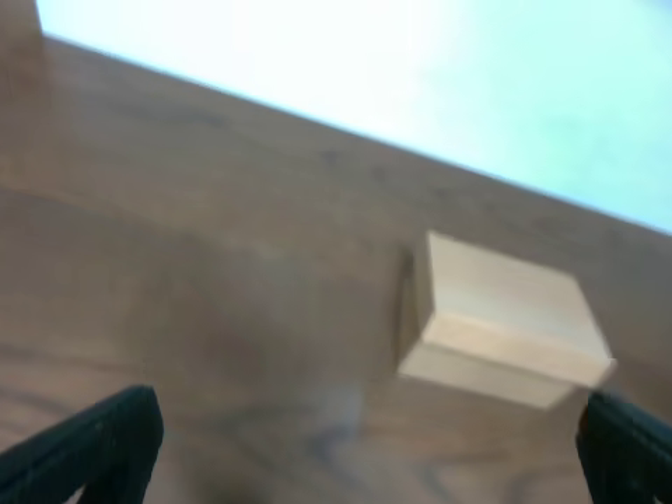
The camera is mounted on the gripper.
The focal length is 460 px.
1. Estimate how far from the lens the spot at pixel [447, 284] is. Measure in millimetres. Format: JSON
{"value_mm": 503}
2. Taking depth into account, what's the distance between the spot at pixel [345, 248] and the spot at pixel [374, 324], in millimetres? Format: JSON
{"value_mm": 143}
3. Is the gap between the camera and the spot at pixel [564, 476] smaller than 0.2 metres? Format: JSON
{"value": false}
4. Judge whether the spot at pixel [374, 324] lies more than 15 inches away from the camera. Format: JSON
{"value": true}
